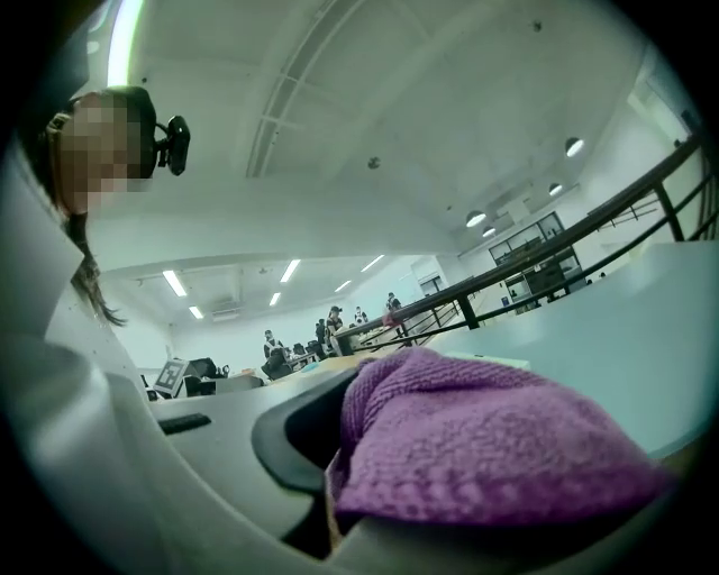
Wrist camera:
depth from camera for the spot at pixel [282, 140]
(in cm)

The camera is 178.9cm from the spot at pixel [282, 140].

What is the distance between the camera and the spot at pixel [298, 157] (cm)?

Approximately 214.3cm.

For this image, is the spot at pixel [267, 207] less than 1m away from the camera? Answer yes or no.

No.

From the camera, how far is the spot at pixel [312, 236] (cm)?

About 229.0cm.

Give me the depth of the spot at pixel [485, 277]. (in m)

Roughly 0.824m.

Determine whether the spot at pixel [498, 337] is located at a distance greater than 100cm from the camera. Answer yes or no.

No.

